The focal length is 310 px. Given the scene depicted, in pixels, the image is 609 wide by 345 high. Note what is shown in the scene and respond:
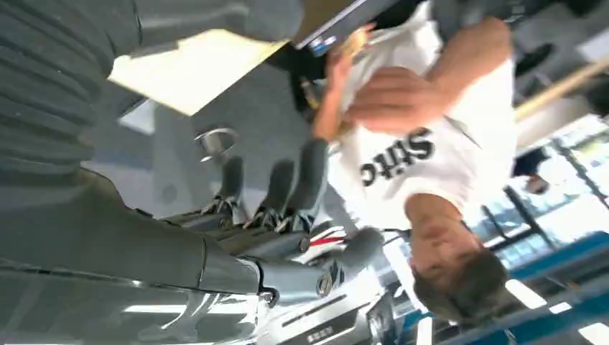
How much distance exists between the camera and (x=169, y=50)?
1.514 feet
